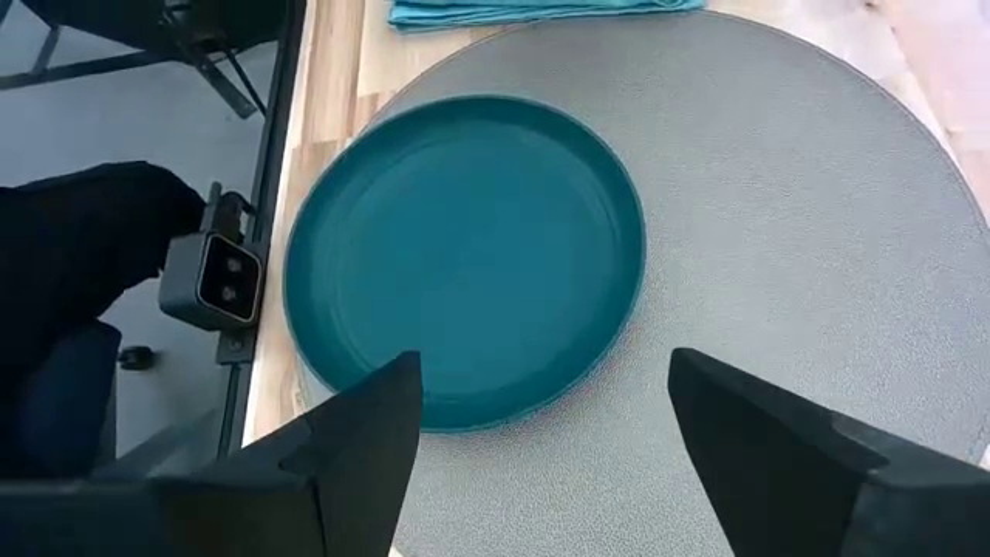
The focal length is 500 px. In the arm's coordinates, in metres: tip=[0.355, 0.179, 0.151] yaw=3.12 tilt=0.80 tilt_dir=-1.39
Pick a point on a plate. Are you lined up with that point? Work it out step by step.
Plate: at (466, 256)
Spot straight below the gripper: (585, 447)
Gap right in the picture ≈ -0.060 m
Gap up in the picture ≈ 0.106 m
Picture right, in the arm's axes = (cos(yaw), sin(yaw)) = (cos(3.12), sin(3.12)) = (-1.000, 0.022)
Picture up, in the arm's axes = (-sin(yaw), cos(yaw)) = (-0.022, -1.000)
Move = gap right × picture right + gap up × picture up = -0.060 × (-1.000, 0.022) + 0.106 × (-0.022, -1.000) = (0.058, -0.107) m
Goal = tip + move = (0.355, 0.179) + (0.058, -0.107) = (0.413, 0.072) m
Length of the move = √(0.058² + (-0.107)²) = 0.122 m
Lined up (within 0.02 m)? 0.122 ≥ 0.02, so no
